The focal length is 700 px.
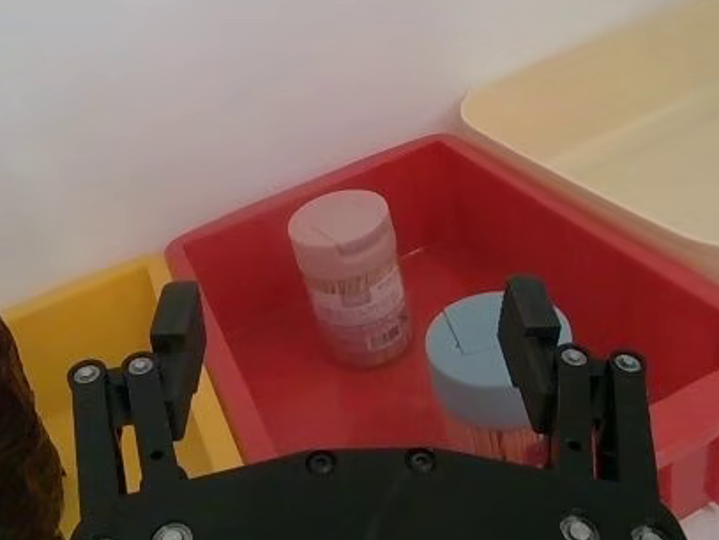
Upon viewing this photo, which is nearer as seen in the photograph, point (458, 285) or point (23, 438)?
point (23, 438)

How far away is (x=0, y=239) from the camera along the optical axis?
0.343 metres

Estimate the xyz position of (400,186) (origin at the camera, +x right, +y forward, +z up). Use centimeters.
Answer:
(2.5, 43.4, 5.2)

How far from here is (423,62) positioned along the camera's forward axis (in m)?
0.439

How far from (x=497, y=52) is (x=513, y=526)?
1.337 ft

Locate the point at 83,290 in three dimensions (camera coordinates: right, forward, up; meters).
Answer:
(-0.148, 0.368, -0.011)

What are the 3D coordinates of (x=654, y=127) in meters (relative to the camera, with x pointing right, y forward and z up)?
(0.228, 0.542, 0.110)

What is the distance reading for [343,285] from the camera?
344 mm

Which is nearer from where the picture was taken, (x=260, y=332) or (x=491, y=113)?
(x=260, y=332)

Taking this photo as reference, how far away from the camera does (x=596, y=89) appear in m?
0.512

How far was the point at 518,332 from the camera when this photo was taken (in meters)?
0.167

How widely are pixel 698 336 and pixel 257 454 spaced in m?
0.174

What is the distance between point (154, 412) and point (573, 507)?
0.083m

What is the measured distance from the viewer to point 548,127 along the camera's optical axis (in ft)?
1.642

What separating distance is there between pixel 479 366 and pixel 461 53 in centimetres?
27.4

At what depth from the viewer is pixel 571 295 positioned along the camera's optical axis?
1.136 feet

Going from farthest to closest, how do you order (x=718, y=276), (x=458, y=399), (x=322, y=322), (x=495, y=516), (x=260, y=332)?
(x=260, y=332), (x=322, y=322), (x=718, y=276), (x=458, y=399), (x=495, y=516)

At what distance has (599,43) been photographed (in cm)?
50.4

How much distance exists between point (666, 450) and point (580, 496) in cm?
12.7

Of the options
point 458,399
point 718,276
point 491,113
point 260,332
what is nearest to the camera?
point 458,399

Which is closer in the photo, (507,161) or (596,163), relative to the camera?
(507,161)

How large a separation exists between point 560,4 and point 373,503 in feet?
1.467

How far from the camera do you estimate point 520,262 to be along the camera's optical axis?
0.383 metres
